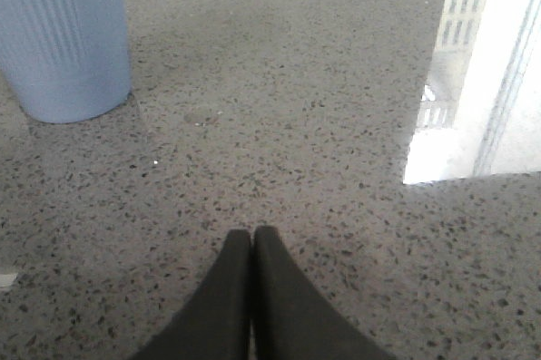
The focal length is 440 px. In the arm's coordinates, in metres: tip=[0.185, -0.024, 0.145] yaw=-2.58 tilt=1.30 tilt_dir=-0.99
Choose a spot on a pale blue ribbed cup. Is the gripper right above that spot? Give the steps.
Pale blue ribbed cup: pixel (51, 19)
Going straight down, the gripper lands at: (264, 328)
Error right in the picture ~ -0.082 m
Error up in the picture ~ 0.110 m
Picture right, in the arm's axes = (cos(yaw), sin(yaw)) = (cos(-2.58), sin(-2.58)) = (-0.846, -0.533)
Picture up, in the arm's axes = (-sin(yaw), cos(yaw)) = (0.533, -0.846)
Move = error right * picture right + error up * picture up = -0.082 * (-0.846, -0.533) + 0.110 * (0.533, -0.846) = (0.128, -0.049) m
New position = tip + move = (0.185, -0.024) + (0.128, -0.049) = (0.313, -0.073) m
Distance to move = sqrt(0.128**2 + (-0.049)**2) = 0.137 m
Lined up (within 0.02 m)? 0.137 >= 0.02, so no
